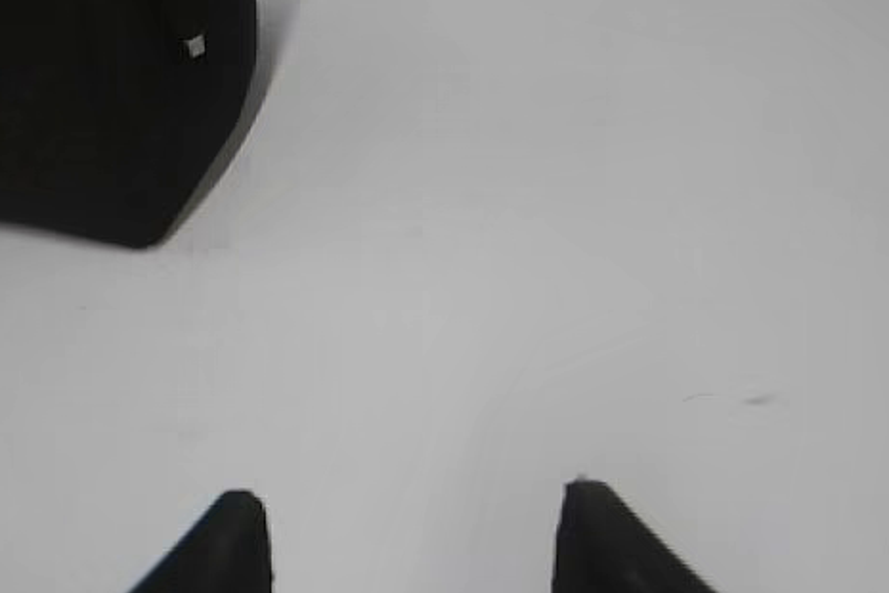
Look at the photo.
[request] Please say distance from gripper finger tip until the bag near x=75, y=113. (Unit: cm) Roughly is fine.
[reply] It measures 31 cm.
